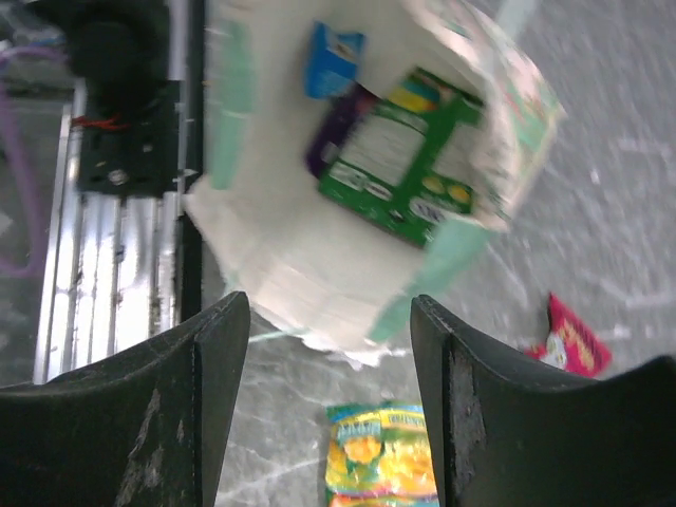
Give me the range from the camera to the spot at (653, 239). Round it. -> The camera is 47 centimeters from the spot at (653, 239).
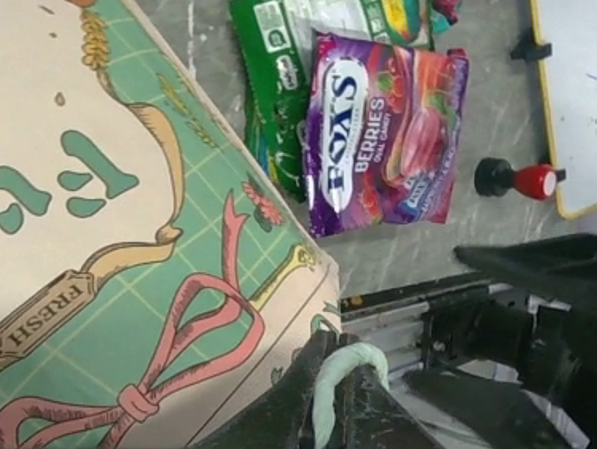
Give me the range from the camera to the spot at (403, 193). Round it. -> The camera is 47 centimeters from the spot at (403, 193).
